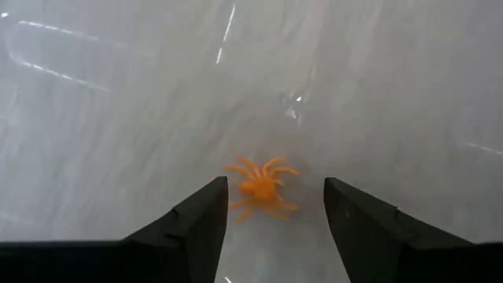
Distance from the claw tips to the orange spider at column 262, row 187 is estimated at 0.3 inches.
